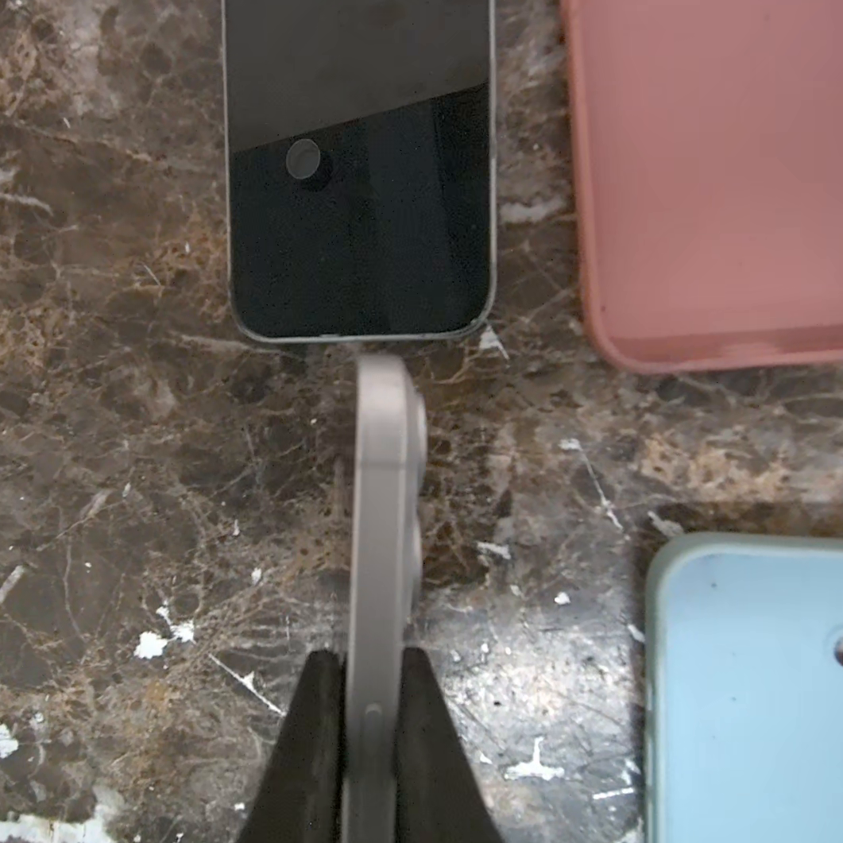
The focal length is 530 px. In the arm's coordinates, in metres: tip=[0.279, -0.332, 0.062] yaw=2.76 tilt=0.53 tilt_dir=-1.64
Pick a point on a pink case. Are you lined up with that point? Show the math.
Pink case: pixel (774, 169)
Where the gripper would land: (362, 681)
Gap right in the image ≈ 0.089 m
Gap up in the image ≈ 0.095 m
Image right, in the arm's axes = (cos(yaw), sin(yaw)) = (cos(2.76), sin(2.76)) = (-0.928, 0.372)
Image up, in the arm's axes = (-sin(yaw), cos(yaw)) = (-0.372, -0.928)
Move = gap right · image right + gap up · image up = 0.089 · (-0.928, 0.372) + 0.095 · (-0.372, -0.928) = (-0.118, -0.055) m
Goal = tip + move = (0.279, -0.332) + (-0.118, -0.055) = (0.161, -0.387) m
Length of the move = √((-0.118)² + (-0.055)²) = 0.130 m
Lined up (within 0.02 m)? 0.130 ≥ 0.02, so no
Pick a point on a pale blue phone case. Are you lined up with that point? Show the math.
Pale blue phone case: pixel (790, 762)
Where the gripper would land: (362, 681)
Gap right in the image ≈ 0.091 m
Gap up in the image ≈ -0.031 m
Image right, in the arm's axes = (cos(yaw), sin(yaw)) = (cos(2.76), sin(2.76)) = (-0.928, 0.372)
Image up, in the arm's axes = (-sin(yaw), cos(yaw)) = (-0.372, -0.928)
Move = gap right · image right + gap up · image up = 0.091 · (-0.928, 0.372) + (-0.031) · (-0.372, -0.928) = (-0.073, 0.063) m
Goal = tip + move = (0.279, -0.332) + (-0.073, 0.063) = (0.206, -0.269) m
Length of the move = √((-0.073)² + 0.063²) = 0.096 m
Lined up (within 0.02 m)? 0.096 ≥ 0.02, so no
